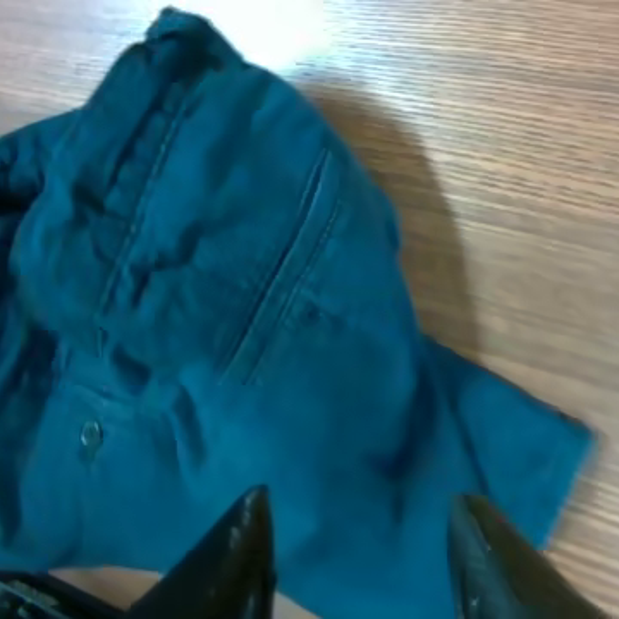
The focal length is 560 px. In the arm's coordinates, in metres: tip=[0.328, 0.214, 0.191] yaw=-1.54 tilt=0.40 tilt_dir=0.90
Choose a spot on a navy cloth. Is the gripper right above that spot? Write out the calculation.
Navy cloth: pixel (116, 275)
Spot straight below the gripper: (496, 312)
Offset right in the picture: about -0.139 m
Offset up in the picture: about 0.024 m
Picture right, in the arm's axes = (cos(yaw), sin(yaw)) = (cos(-1.54), sin(-1.54)) = (0.031, -1.000)
Picture up, in the arm's axes = (-sin(yaw), cos(yaw)) = (1.000, 0.031)
Move = offset right * picture right + offset up * picture up = -0.139 * (0.031, -1.000) + 0.024 * (1.000, 0.031) = (0.020, 0.140) m
New position = tip + move = (0.328, 0.214) + (0.020, 0.140) = (0.348, 0.354) m
Length of the move = sqrt(0.020^2 + 0.140^2) = 0.141 m
Lined up (within 0.02 m)? 0.141 >= 0.02, so no
